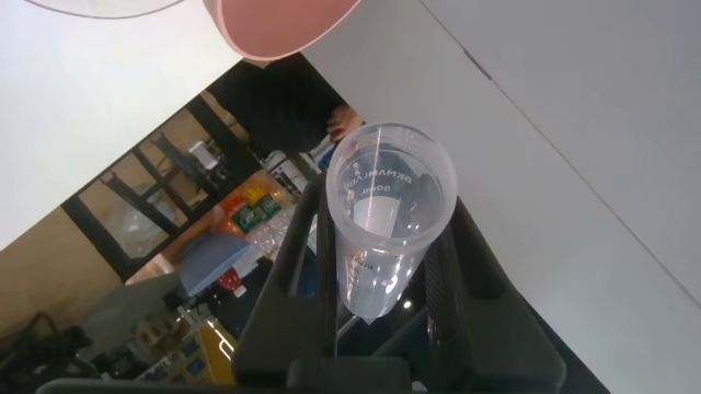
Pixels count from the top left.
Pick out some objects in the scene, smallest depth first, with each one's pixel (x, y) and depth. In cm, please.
pink cup: [257, 30]; 23.7 cm
black metal rack: [238, 161]; 88.3 cm

